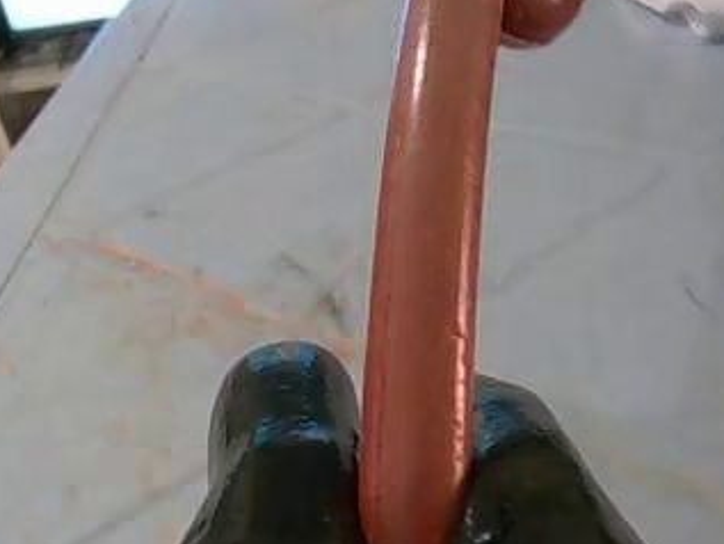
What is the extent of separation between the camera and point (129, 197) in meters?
0.300

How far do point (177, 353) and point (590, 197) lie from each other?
0.119m

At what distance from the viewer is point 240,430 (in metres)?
0.078

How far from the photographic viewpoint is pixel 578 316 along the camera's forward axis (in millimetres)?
212

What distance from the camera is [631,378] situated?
0.631ft

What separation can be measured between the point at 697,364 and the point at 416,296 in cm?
13.7

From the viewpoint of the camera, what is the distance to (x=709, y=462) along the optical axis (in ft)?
0.552

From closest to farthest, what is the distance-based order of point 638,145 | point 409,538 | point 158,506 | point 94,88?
1. point 409,538
2. point 158,506
3. point 638,145
4. point 94,88

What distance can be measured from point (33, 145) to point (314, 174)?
122mm

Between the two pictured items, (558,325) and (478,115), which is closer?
(478,115)

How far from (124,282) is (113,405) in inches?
2.11

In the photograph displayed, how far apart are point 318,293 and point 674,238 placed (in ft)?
0.297

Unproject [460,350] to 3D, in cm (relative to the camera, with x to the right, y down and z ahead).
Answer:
(0.8, 0.6, 7.2)

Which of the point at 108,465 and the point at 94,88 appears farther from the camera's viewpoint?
the point at 94,88

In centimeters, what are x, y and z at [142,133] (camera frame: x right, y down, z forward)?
(-8.1, -5.1, 34.4)

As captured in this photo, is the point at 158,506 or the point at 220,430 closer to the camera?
the point at 220,430

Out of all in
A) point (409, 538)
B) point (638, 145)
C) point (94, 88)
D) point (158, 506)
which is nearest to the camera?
point (409, 538)

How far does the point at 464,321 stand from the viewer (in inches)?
2.90

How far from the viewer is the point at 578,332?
0.681ft

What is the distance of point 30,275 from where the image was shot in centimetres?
26.6

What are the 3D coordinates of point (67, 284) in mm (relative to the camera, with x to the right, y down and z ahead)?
(-84, 4, 259)

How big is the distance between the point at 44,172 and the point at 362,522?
0.932ft

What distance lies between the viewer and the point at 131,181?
310mm
